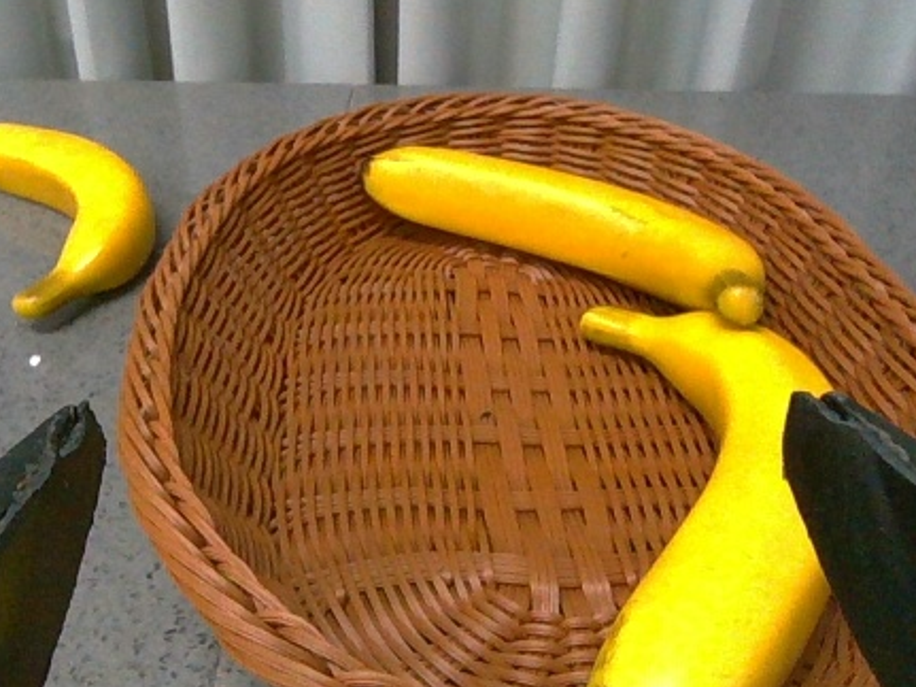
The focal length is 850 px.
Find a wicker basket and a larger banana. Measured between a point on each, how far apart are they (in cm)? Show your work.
Wicker basket: at (406, 490), depth: about 28.1 cm
Larger banana: at (600, 228), depth: about 36.2 cm
Gap across the image: about 12.4 cm
Depth gap = 36.2 - 28.1 = 8.1 cm
Straight-line distance = sqrt(gap across the image^2 + depth gap^2) = sqrt(12.4^2 + 8.1^2) = 14.8 cm
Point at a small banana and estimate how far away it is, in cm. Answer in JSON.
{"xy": [62, 171], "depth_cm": 44.4}
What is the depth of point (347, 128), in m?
0.40
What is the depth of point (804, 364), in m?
0.28
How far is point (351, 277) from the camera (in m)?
0.39
